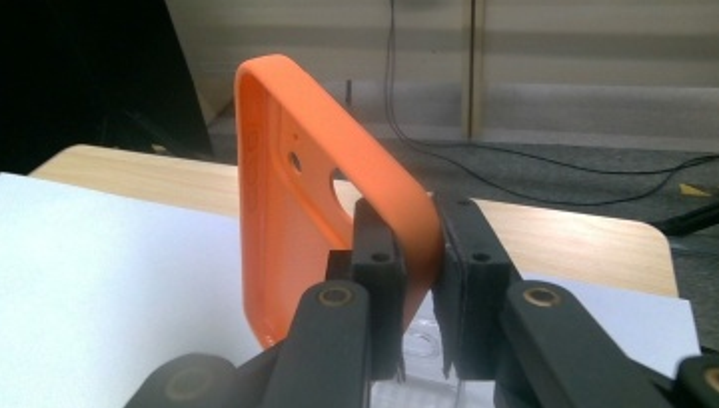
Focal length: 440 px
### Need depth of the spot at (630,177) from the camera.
Approximately 1.380 m.

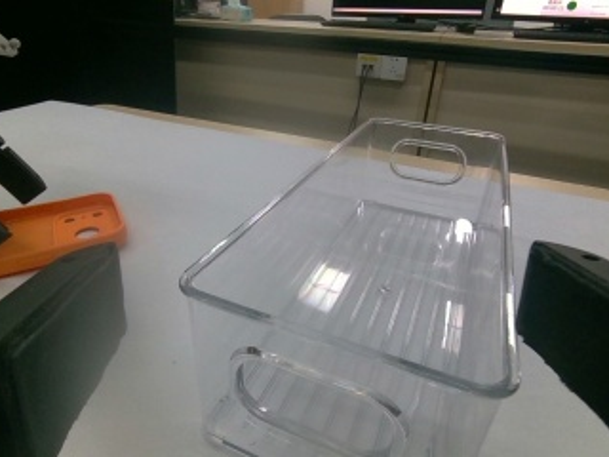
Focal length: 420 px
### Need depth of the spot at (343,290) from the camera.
Approximately 0.249 m.

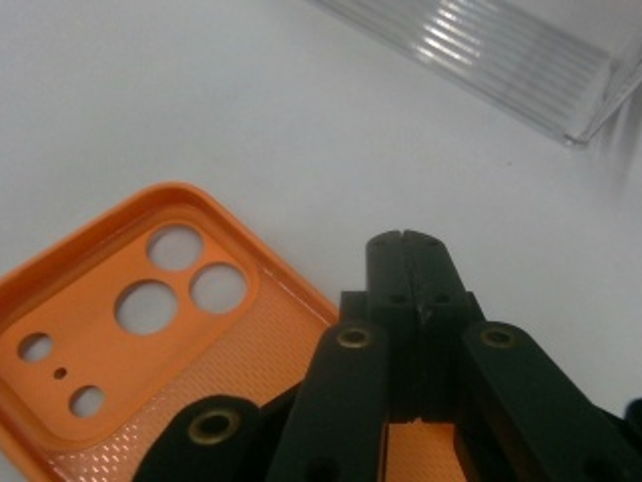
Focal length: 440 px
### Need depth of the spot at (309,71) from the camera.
Approximately 0.199 m.

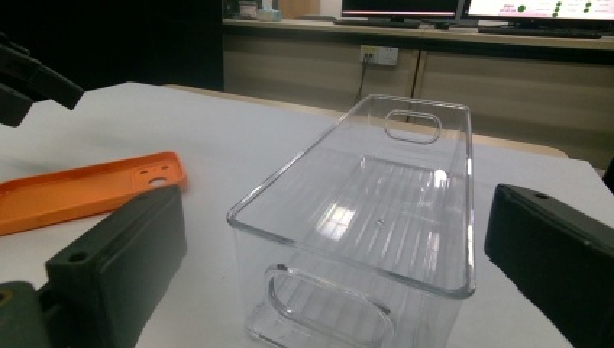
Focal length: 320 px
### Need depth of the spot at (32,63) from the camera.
Approximately 0.278 m.

